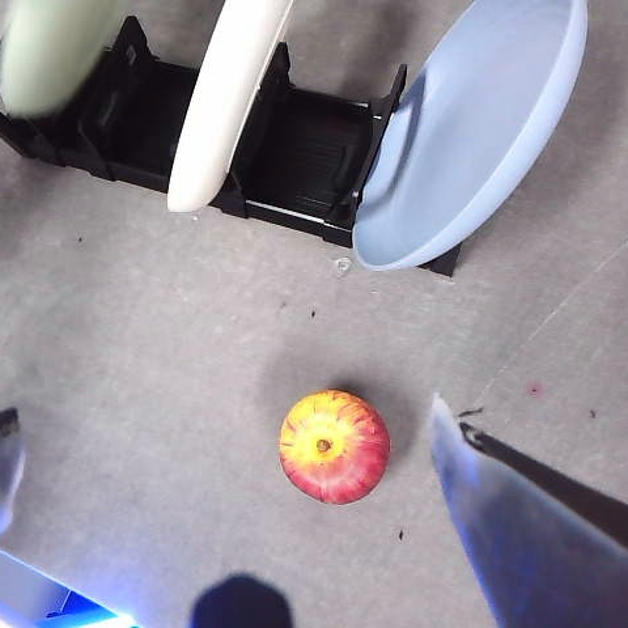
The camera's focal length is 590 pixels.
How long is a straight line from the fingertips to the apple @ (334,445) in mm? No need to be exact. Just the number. 244
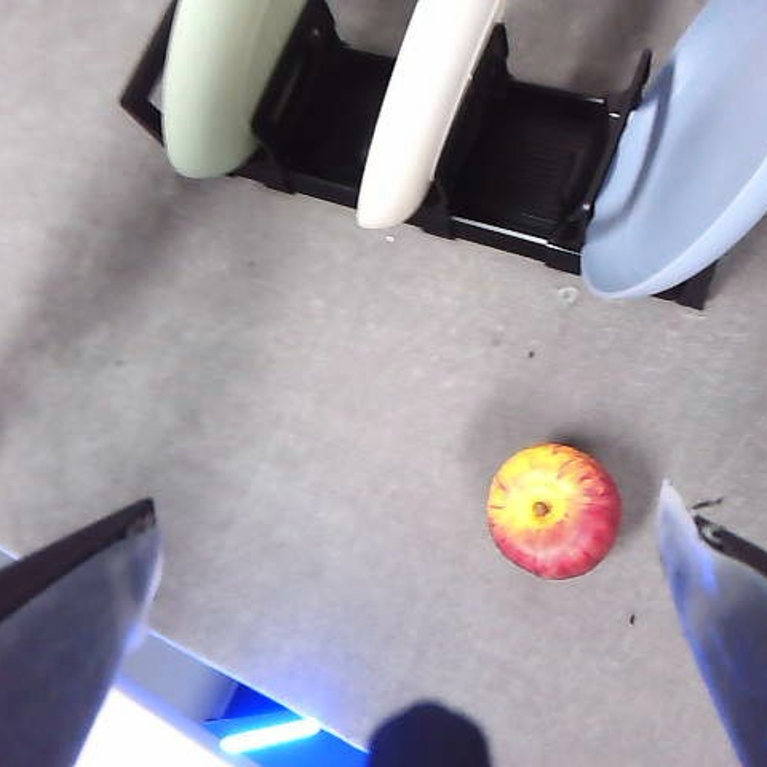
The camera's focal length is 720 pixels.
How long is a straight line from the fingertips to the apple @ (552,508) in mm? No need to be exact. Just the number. 250
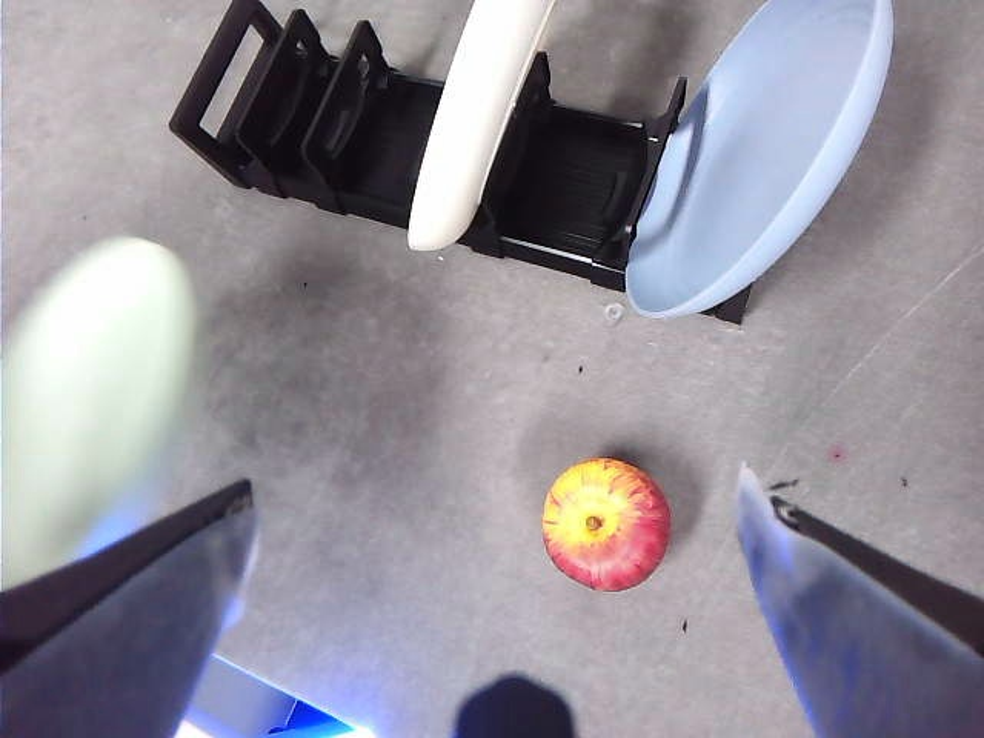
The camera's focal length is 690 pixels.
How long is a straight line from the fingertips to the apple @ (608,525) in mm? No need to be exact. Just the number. 243
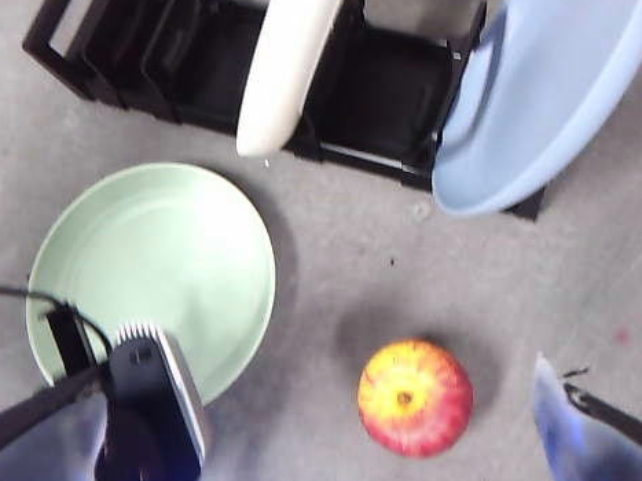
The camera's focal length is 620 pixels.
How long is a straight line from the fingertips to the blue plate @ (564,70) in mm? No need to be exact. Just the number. 287
